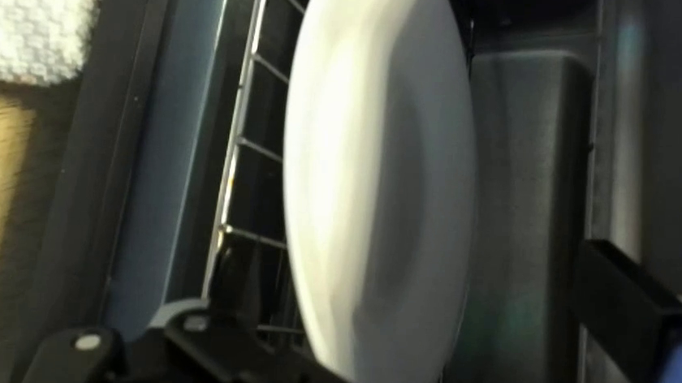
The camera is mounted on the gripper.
Tell me by how much point (632, 38) is farther from the camera than point (208, 110). Answer in cm. Tell me briefly. Answer: Around 4.0 centimetres deeper.
Quick one: depth of point (673, 92), in cm? Tell me briefly. Answer: 15.2 centimetres.
What distance separates point (92, 237) from the camera, in cm? Tell me briefly. Answer: Looks like 17.3 centimetres.
Order point (634, 306) and point (53, 378) by distance to the camera: which is closest? Tell me briefly. Answer: point (53, 378)
Checking: how far is point (58, 367) from my camera right now, in cm? Tell me briefly. Answer: Close to 9.8 centimetres.
Q: distance between point (208, 110) and point (53, 378), in cm? Tell me briefly. Answer: approx 11.3 centimetres
Please compute the straight-line distance between point (92, 237) and point (634, 306). Answer in cm. Tell me briefly. Answer: About 14.4 centimetres apart.
